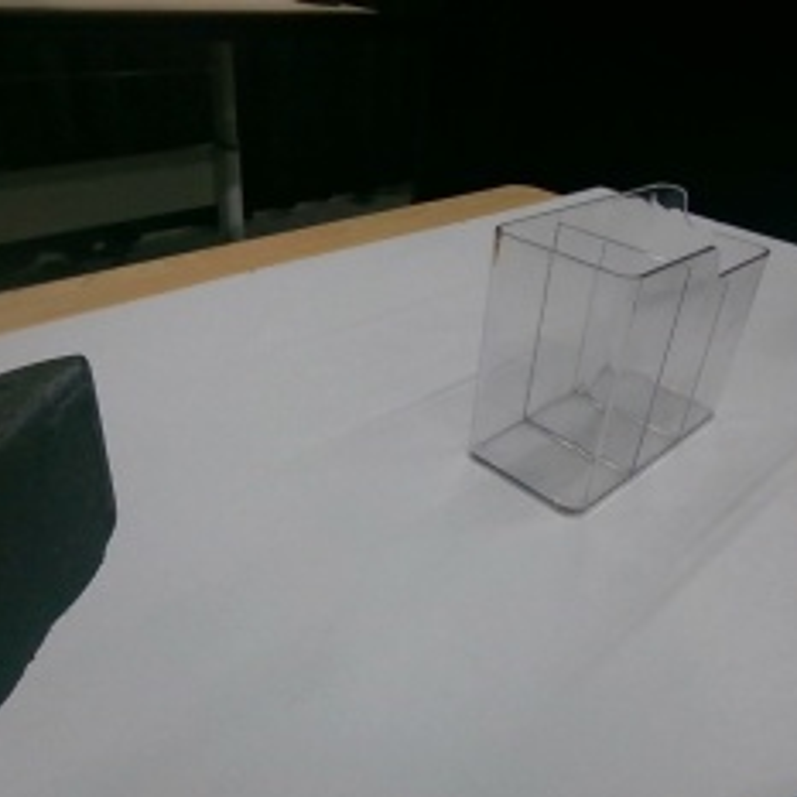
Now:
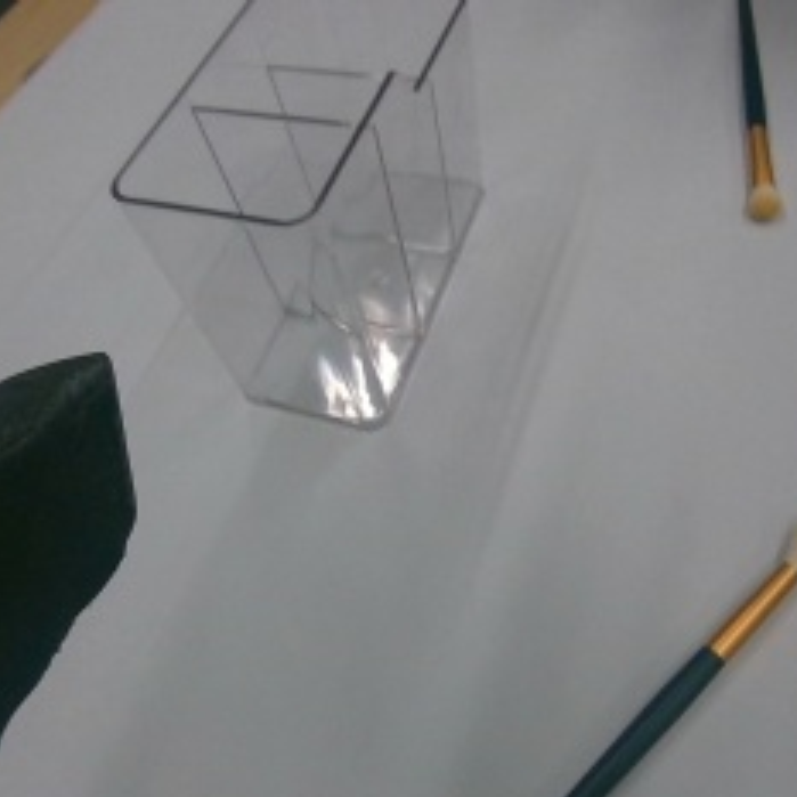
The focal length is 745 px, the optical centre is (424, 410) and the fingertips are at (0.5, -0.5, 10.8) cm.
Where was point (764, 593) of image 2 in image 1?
out of view
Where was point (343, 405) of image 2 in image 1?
[548, 489]
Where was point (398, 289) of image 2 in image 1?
[626, 442]
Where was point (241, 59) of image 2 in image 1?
[596, 219]
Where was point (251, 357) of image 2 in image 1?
[486, 433]
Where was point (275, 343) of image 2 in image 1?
[507, 433]
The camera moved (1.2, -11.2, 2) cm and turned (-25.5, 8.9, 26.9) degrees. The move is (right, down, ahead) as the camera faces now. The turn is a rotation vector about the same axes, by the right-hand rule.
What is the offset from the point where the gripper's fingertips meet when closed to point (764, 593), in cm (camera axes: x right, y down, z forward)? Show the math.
Same point in image 1: out of view, so can't triangulate
Depth by eye ~ 21.3 cm
Right of the camera = (x - centre x) * depth / focal length = (764 - 424) * 21.3 / 745 = 9.7 cm
Down from the camera = (y - centre y) * depth / focal length = (593 - 410) * 21.3 / 745 = 5.2 cm
Offset = (right, down, depth) - fingertips = (9.7, 5.2, 21.3) - (0.5, -0.5, 10.8) = (9.2, 5.7, 10.5) cm
Between the fingers? no
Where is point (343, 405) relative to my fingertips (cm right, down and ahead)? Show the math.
Same point in image 1: (548, 489)
Lens distortion: small
Corrected for the turn = (548, 489) rotated by (25.5, -8.9, -26.9) degrees = (381, 118)
Shift in y = 118 - 405 = -287 px
Pixels from centre = 118 - 410 = -292 px
Depth = (focal length * move down - pixels from centre * move ahead) / shift = (745 * (-11.2) - (-292) * 2) / (-287) = (-8344 - (-584)) / (-287) = -7760 / (-287) = 27.0 cm
Right of the camera = (x - centre x) * depth / focal length = (343 - 424) * 27.0 / 745 = -2.9 cm
Down from the camera = (y - centre y) * depth / focal length = (405 - 410) * 27.0 / 745 = -0.2 cm
Offset = (right, down, depth) - fingertips = (-2.9, -0.2, 27.0) - (0.5, -0.5, 10.8) = (-3.4, 0.3, 16.2) cm
Between the fingers? no
